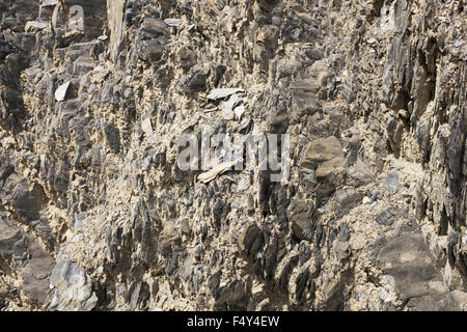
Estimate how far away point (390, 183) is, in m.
6.135
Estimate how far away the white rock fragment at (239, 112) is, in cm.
697.3
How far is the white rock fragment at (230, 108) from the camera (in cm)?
710.2
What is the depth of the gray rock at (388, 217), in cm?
597.5
